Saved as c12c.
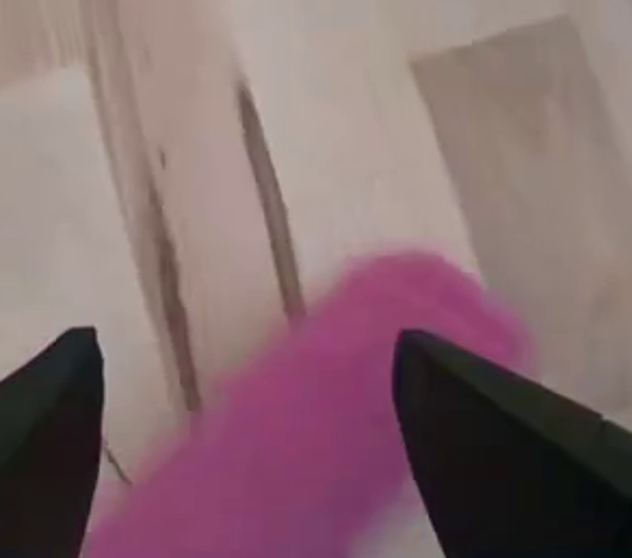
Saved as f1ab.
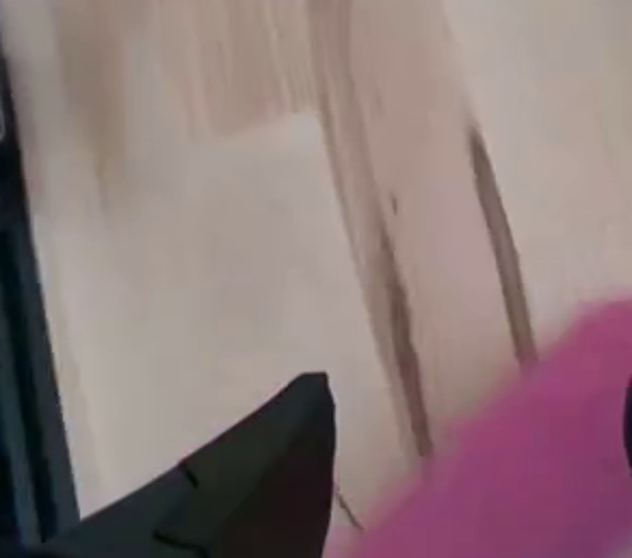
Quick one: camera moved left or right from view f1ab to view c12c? right
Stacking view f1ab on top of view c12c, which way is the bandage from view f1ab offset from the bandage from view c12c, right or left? right
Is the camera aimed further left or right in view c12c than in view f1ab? right
